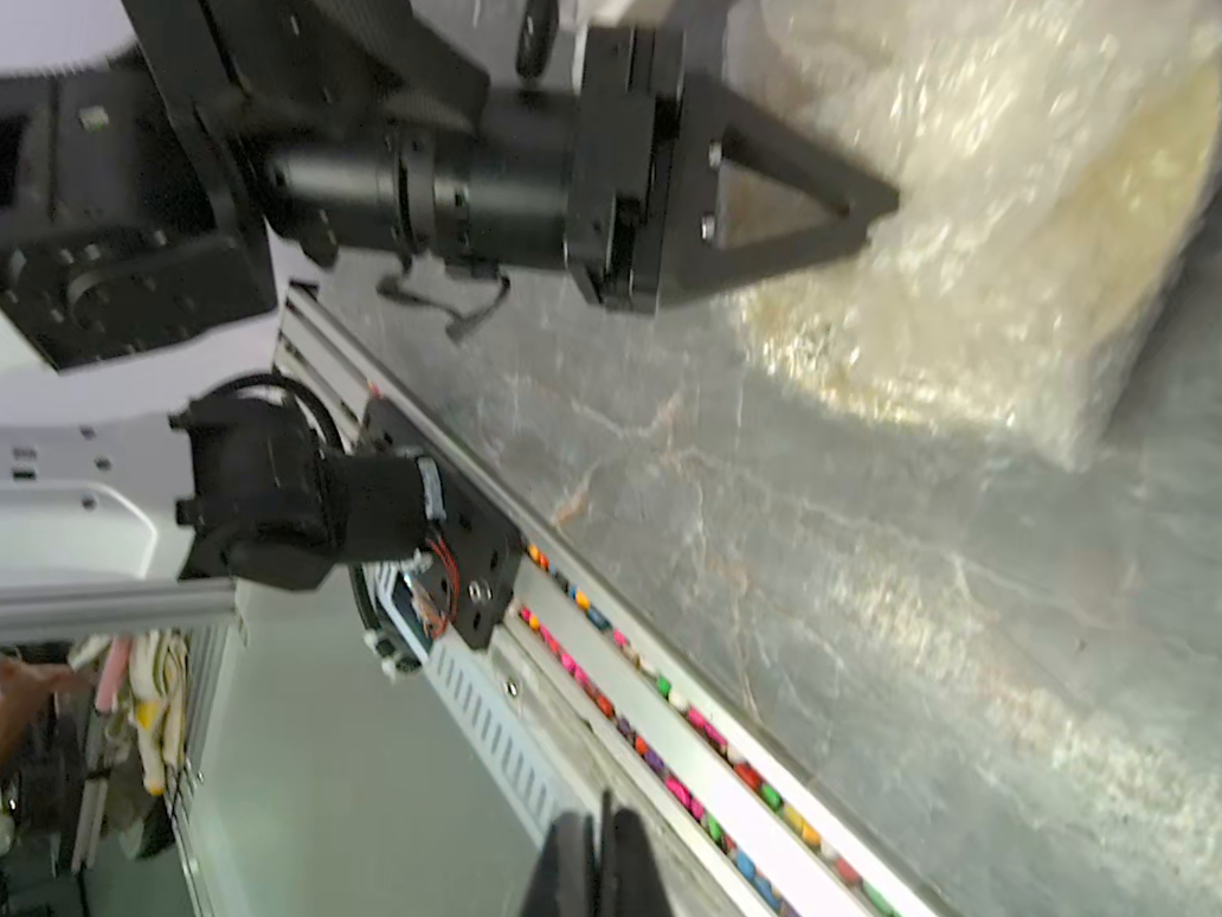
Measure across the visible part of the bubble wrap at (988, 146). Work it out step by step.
Real span ≈ 15.5 cm
Opposite edges: (730, 31), (1188, 236)
Apparent span = √((1188 - 730)² + (236 - 31)²) = 502 px
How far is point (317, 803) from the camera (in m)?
0.569
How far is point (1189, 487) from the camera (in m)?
0.200
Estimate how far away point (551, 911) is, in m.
0.076
